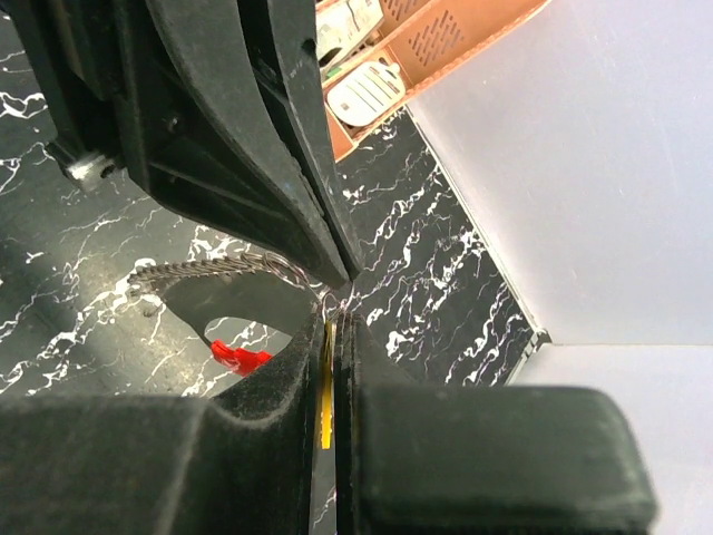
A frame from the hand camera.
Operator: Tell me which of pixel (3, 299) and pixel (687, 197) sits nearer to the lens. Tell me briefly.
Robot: Pixel (3, 299), it seems.
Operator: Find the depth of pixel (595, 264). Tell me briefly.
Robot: Approximately 746mm.
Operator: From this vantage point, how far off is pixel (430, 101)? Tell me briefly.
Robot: Its depth is about 749mm.
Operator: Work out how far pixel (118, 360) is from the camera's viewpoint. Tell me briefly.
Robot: 438mm.
